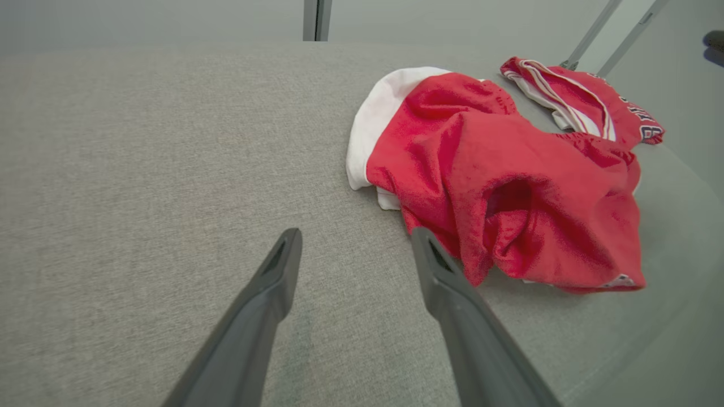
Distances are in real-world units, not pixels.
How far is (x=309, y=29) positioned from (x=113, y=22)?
0.367 m

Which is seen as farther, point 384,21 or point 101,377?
point 384,21

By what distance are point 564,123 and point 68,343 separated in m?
0.467

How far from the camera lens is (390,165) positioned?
0.628 feet

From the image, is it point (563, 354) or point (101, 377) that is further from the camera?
point (563, 354)

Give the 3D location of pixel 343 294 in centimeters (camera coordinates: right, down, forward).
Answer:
(-1.1, 4.7, 16.8)

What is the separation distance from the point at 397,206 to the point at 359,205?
0.029 metres

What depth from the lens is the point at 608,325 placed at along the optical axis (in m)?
0.199

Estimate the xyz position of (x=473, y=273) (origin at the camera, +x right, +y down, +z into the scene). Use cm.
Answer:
(6.9, 3.6, 17.1)

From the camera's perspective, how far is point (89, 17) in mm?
442

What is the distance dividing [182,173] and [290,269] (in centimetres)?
15.2

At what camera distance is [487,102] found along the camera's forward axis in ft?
0.820

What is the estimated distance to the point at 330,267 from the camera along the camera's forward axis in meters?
0.175

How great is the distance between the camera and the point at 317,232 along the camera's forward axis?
185mm

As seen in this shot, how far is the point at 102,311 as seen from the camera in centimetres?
13.7

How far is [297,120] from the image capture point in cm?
24.4

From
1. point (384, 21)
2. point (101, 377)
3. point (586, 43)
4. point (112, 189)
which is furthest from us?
point (586, 43)

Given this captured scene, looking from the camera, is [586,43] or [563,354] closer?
[563,354]

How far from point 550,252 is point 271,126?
219 mm

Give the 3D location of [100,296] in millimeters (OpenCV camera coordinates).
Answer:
(-136, 42, 140)

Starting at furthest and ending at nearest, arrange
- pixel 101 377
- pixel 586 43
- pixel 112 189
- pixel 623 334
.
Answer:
pixel 586 43 > pixel 623 334 > pixel 112 189 > pixel 101 377

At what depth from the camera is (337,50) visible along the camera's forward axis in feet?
1.182

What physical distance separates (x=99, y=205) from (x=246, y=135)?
0.349 ft
